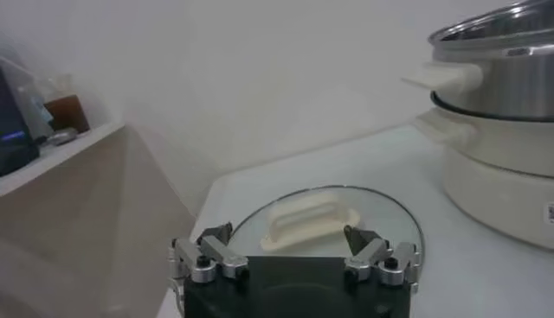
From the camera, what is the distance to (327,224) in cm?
37.0

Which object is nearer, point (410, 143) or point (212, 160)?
point (410, 143)

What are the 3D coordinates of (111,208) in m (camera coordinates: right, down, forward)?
(-0.454, 0.123, 0.776)

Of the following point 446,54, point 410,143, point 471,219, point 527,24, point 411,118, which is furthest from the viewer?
point 411,118

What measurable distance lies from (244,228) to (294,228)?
0.125 meters

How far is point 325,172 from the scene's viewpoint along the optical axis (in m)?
0.570

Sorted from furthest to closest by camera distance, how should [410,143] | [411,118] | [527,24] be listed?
[411,118] → [410,143] → [527,24]

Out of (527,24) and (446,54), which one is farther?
(527,24)

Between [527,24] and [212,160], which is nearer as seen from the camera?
[527,24]

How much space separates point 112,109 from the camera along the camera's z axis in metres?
0.666

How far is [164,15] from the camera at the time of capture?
23.03 inches

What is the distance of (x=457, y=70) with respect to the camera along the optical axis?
0.263 metres

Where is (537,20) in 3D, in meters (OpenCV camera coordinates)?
(0.342, -0.189, 0.374)

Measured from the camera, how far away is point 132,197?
29.96 inches

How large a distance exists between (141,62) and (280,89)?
310mm

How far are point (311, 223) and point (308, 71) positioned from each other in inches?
14.92

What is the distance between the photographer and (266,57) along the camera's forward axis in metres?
0.615

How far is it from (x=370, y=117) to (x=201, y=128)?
1.306 feet

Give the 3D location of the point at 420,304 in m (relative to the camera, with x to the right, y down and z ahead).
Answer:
(0.136, 0.134, 0.270)

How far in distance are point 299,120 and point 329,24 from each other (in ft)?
0.693

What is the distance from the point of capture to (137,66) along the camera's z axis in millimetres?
626

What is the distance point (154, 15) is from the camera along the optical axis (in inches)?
23.05

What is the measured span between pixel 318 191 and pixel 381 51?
338 millimetres
